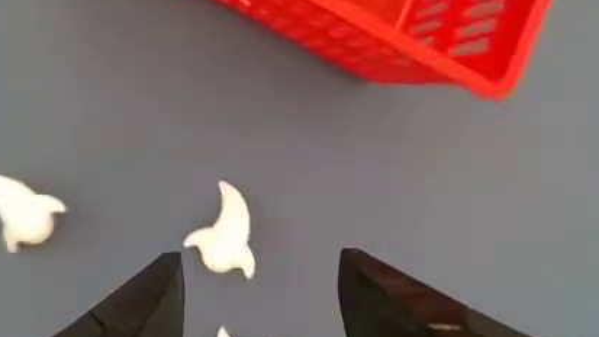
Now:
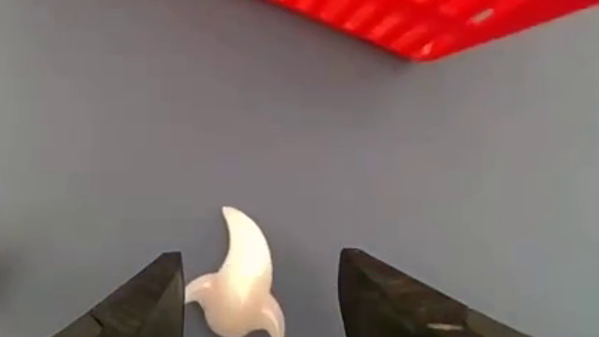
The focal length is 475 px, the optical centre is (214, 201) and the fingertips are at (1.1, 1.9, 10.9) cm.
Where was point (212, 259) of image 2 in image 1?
[209, 218]
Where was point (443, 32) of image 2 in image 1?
[383, 71]
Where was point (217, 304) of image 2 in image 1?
[210, 249]
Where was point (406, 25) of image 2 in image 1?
[350, 56]
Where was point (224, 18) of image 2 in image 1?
[220, 31]
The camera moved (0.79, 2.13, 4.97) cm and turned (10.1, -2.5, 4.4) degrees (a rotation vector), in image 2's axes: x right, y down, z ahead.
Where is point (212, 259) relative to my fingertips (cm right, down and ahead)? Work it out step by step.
Match in image 1: (209, 218)
Lens distortion: small
With the camera's turn undone = (209, 218) rotated by (-10.1, 2.5, -4.4) degrees = (235, 303)
Parallax in y = 303 - 259 = 44 px
Pixels from centre = 303 - 201 = 102 px
Depth = (focal length × move down - pixels from centre × move ahead) / parallax = (475 × 2.13 - 102 × 4.97) / 44 = (1011.75 - 506.94) / 44 = 504.81 / 44 = 11.5 cm
Right of the camera = (x - centre x) × depth / focal length = (212 - 214) × 11.5 / 475 = 0.0 cm
Down from the camera = (y - centre y) × depth / focal length = (259 - 201) × 11.5 / 475 = 1.4 cm
From the fingertips = (right, down, depth) - fingertips = (0.0, 1.4, 11.5) - (1.1, 1.9, 10.9) = (-1.1, -0.5, 0.6) cm
Would the fingertips close on that exact spot? maybe
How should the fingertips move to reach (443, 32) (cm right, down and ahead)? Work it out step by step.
Match in image 1: (383, 71)
Lens distortion: small
With the camera's turn undone = (383, 71) rotated by (-10.1, 2.5, -4.4) degrees = (393, 143)
Parallax in y = 143 - 32 = 111 px
Pixels from centre = 143 - 201 = -58 px
Depth = (focal length × move down - pixels from centre × move ahead) / parallax = (475 × 2.13 - (-58) × 4.97) / 111 = (1011.75 - (-288.26)) / 111 = 1300.01 / 111 = 11.7 cm
Right of the camera = (x - centre x) × depth / focal length = (443 - 214) × 11.7 / 475 = 5.6 cm
Down from the camera = (y - centre y) × depth / focal length = (32 - 201) × 11.7 / 475 = -4.2 cm
From the fingertips = (right, down, depth) - fingertips = (5.6, -4.2, 11.7) - (1.1, 1.9, 10.9) = (4.5, -6.1, 0.8) cm
Would the fingertips close on that exact spot? no
